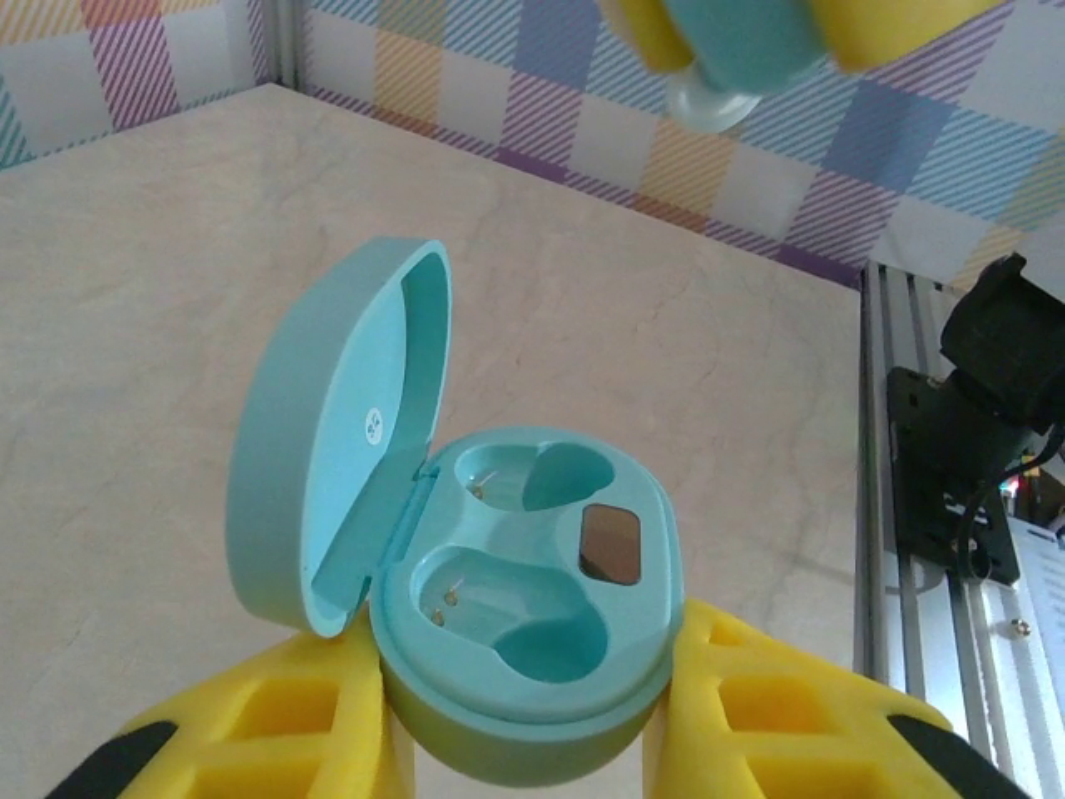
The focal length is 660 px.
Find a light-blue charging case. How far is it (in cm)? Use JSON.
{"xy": [526, 641], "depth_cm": 8.1}
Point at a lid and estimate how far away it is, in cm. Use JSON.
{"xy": [302, 520], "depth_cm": 5.9}
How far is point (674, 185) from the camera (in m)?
0.740
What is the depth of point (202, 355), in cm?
41.4
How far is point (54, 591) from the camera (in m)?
0.288
